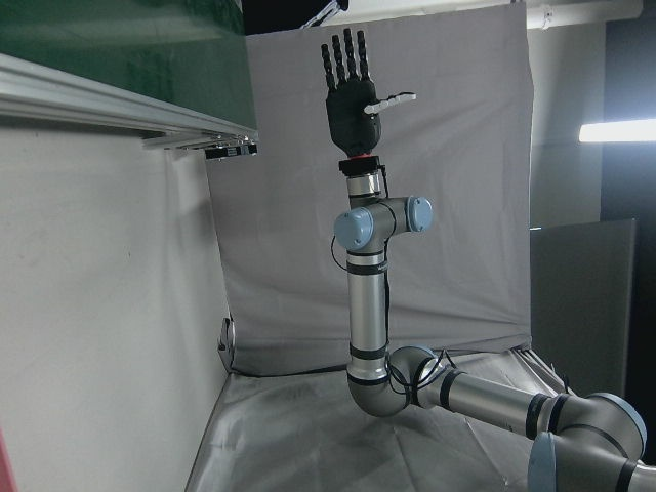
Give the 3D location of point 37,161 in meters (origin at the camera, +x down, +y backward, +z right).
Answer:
(-0.101, -0.565, -0.350)

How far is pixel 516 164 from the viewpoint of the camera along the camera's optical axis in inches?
53.71

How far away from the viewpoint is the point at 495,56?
1302mm

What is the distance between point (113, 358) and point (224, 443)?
0.479 metres

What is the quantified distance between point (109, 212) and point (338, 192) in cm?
73.6

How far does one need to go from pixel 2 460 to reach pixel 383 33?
1260mm

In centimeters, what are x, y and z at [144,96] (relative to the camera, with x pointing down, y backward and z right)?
(-12.4, -39.5, -15.5)

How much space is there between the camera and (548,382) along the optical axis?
1300mm

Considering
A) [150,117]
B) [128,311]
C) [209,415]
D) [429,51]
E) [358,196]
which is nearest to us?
[150,117]

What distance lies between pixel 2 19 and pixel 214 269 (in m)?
1.132

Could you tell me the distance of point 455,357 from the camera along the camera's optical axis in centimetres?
146.9

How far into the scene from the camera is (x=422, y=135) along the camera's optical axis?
134.1 centimetres

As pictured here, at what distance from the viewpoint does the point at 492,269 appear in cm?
142.7

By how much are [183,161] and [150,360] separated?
0.523m

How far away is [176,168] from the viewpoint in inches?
42.98

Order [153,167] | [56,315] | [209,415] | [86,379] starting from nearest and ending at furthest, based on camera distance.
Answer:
[56,315], [86,379], [153,167], [209,415]

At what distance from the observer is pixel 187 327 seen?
104.4 cm

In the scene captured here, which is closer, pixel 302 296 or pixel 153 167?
pixel 153 167

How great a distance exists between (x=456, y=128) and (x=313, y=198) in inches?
17.79

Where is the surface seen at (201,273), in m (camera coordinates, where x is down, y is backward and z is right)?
(0.070, -1.199, -0.325)

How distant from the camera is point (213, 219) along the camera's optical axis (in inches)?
53.95

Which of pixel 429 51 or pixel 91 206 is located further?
pixel 429 51

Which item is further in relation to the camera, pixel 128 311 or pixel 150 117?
pixel 128 311
